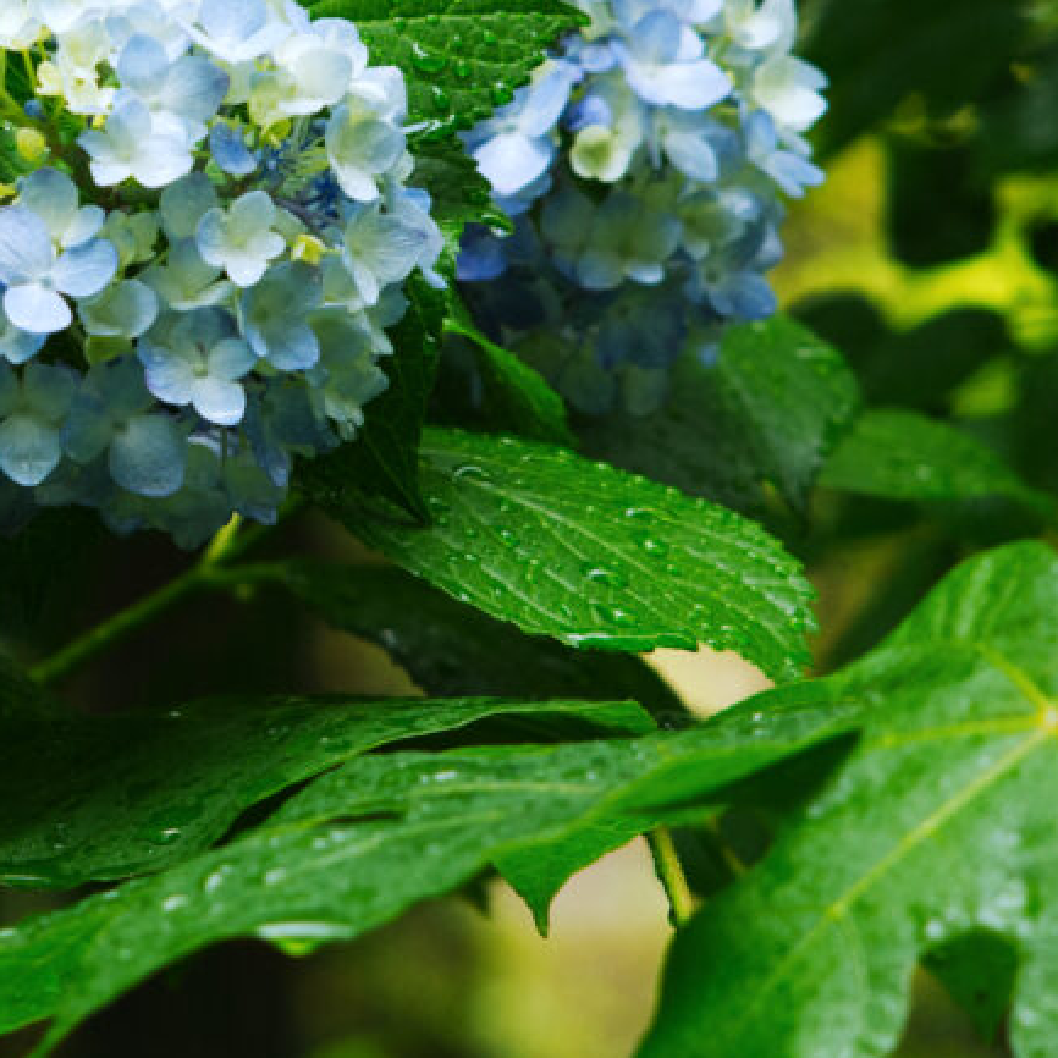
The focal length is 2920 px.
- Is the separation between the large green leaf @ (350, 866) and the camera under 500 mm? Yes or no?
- No.
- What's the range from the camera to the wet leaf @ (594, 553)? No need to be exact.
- About 697 mm.
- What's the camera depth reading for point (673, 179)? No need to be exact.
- Point (673, 179) sits about 786 mm away.
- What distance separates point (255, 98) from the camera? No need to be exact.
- Depth: 663 mm.
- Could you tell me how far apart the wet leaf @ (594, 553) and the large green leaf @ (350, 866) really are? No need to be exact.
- Just about 132 mm.
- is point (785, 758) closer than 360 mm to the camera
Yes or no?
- No.
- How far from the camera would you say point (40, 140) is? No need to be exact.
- Point (40, 140) sits about 667 mm away.
